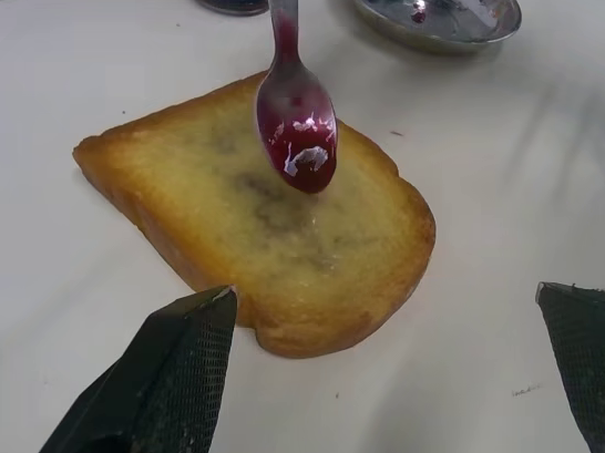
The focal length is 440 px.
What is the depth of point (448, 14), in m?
0.339
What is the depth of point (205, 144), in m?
0.192
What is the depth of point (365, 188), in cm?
19.7
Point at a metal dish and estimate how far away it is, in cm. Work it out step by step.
Position in the image: (433, 21)
Opposite edges: (369, 22), (520, 22)
Size in the image = 520 - 369 = 151 px
Physical size: about 11.2 cm
Depth = focal length * physical size / size in the image = 440 * 11.2 / 151 = 32.6 cm
